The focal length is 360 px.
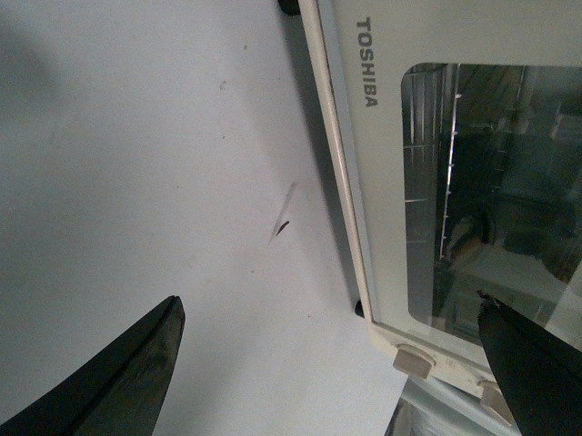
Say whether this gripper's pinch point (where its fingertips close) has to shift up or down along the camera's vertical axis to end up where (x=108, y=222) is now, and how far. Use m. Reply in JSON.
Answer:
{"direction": "up", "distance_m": 0.022}

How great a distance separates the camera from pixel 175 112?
0.470 feet

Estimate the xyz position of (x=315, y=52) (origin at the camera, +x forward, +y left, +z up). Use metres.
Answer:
(0.163, -0.011, 0.077)

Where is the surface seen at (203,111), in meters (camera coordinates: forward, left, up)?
(0.154, 0.037, 0.048)

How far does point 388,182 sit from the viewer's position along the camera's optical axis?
0.201 meters

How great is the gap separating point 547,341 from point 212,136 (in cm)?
14.0

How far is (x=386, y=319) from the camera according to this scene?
0.319 metres

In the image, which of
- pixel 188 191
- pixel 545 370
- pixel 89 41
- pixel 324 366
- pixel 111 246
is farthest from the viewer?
pixel 324 366

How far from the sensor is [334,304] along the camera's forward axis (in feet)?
1.108

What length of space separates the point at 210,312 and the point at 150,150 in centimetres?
9.3

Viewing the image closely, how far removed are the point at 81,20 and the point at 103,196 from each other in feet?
0.182

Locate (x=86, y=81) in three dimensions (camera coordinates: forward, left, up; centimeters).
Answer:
(11.4, 6.5, 4.5)

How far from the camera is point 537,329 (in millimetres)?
83

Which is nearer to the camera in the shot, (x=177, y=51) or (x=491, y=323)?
(x=491, y=323)

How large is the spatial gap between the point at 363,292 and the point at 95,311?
215 millimetres

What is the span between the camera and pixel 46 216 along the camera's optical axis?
0.115 metres

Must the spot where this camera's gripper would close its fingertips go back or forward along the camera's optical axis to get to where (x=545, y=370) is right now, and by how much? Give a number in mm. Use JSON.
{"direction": "back", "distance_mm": 26}

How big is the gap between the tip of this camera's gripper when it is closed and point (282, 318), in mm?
165

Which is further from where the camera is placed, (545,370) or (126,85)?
(126,85)

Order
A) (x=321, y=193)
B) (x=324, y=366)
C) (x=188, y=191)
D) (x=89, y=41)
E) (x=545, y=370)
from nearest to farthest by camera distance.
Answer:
(x=545, y=370), (x=89, y=41), (x=188, y=191), (x=321, y=193), (x=324, y=366)

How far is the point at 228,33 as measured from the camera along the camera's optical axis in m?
0.155

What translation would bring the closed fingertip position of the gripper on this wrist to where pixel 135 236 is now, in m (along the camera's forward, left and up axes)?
(0.041, 0.070, 0.016)

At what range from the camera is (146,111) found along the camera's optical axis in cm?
13.3

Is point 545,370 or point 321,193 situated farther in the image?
point 321,193

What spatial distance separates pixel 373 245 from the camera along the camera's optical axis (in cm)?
25.0

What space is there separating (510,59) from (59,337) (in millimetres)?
190
